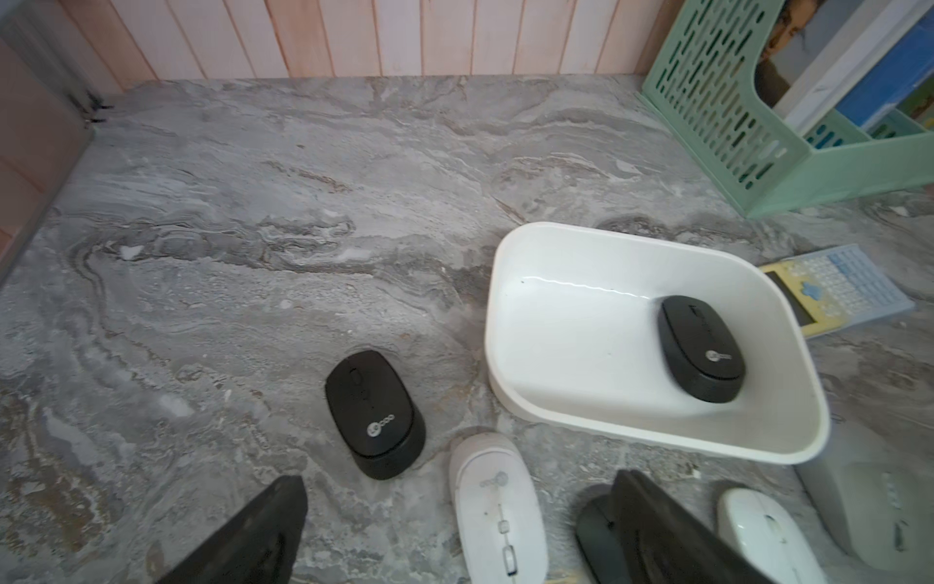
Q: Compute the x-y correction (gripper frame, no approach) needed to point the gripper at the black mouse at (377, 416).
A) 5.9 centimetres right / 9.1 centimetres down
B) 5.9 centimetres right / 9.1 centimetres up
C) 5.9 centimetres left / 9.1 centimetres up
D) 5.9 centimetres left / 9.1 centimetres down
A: D) 5.9 centimetres left / 9.1 centimetres down
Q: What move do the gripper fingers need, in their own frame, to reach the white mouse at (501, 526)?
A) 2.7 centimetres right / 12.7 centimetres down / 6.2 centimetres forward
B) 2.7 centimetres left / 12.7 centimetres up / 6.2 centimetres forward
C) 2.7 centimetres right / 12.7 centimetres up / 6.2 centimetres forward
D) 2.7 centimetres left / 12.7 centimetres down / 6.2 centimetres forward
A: A) 2.7 centimetres right / 12.7 centimetres down / 6.2 centimetres forward
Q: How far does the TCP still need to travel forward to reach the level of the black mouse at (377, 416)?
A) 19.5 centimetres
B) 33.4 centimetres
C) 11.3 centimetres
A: C) 11.3 centimetres
